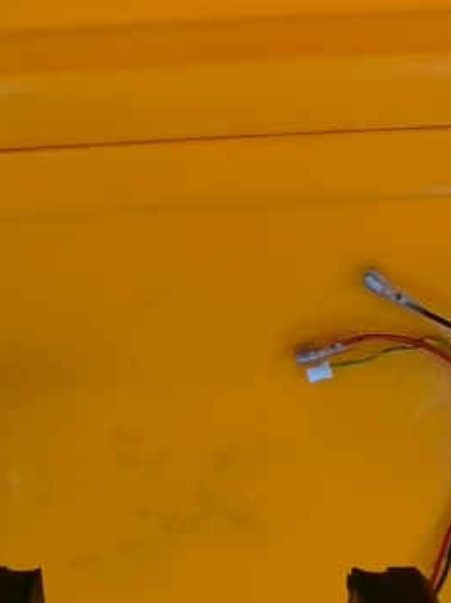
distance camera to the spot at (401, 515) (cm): 27
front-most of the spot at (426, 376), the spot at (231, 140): spot at (231, 140)
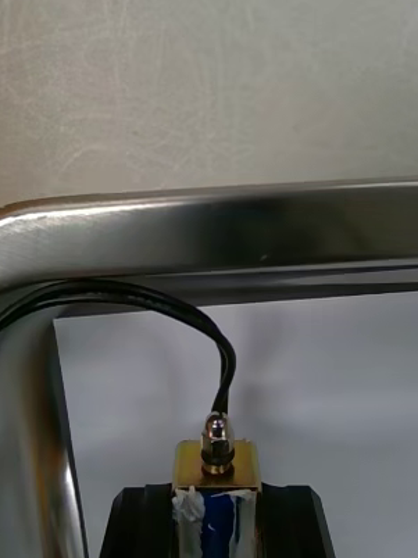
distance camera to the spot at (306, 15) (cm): 10
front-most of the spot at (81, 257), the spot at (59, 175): spot at (81, 257)
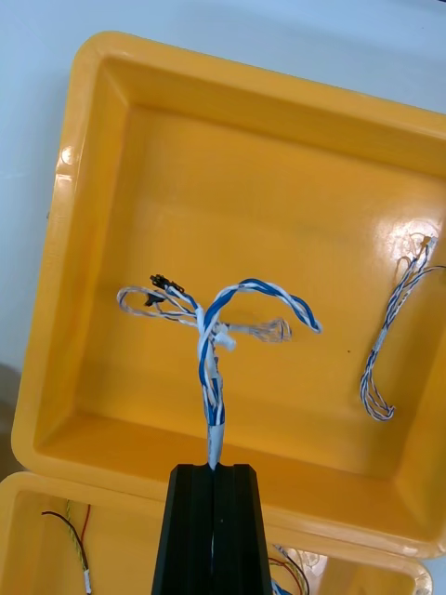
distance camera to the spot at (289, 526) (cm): 27
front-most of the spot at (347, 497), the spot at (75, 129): spot at (75, 129)
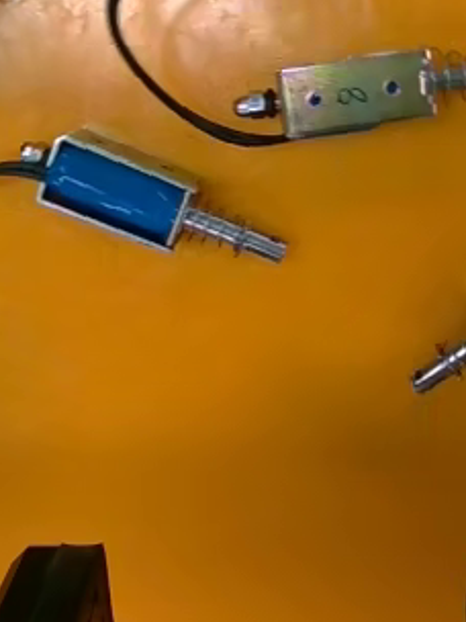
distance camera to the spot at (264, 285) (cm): 18
